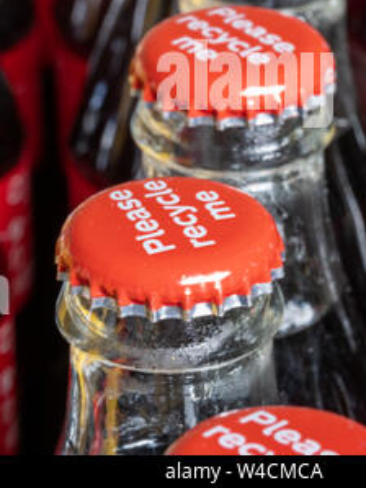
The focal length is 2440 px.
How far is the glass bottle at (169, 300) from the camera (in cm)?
31.0
